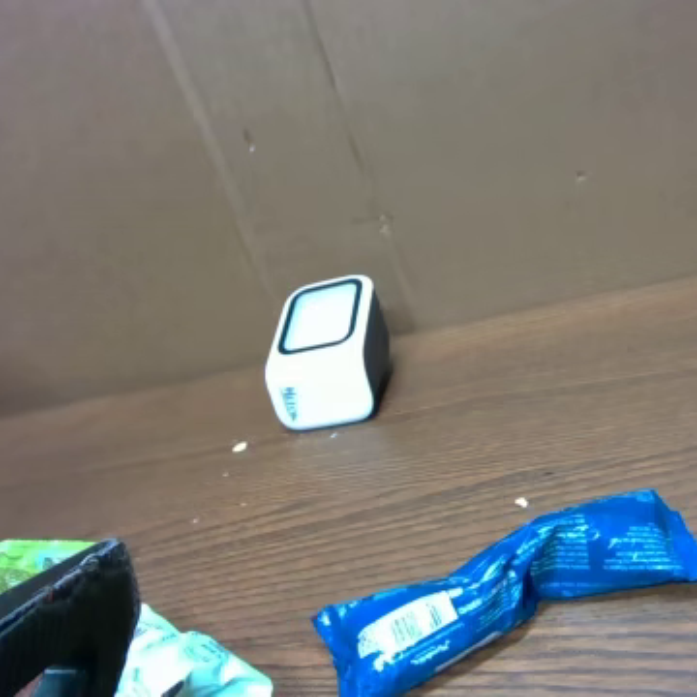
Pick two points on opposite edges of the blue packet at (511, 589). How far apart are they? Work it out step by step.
True size ~ 18.1 cm
Endpoints: (334, 657), (685, 524)
Apparent size = sqrt((685 - 334)**2 + (657 - 524)**2) = 375 px
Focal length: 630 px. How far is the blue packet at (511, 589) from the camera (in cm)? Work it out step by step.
Depth = focal length * true size / apparent size = 630 * 18.1 / 375 = 30.4 cm
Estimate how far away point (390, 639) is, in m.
0.285
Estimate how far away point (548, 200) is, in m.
0.588
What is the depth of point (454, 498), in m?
0.406
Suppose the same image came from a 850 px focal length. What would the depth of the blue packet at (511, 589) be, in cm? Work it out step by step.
Depth = focal length * true size / apparent size = 850 * 18.1 / 375 = 41.0 cm
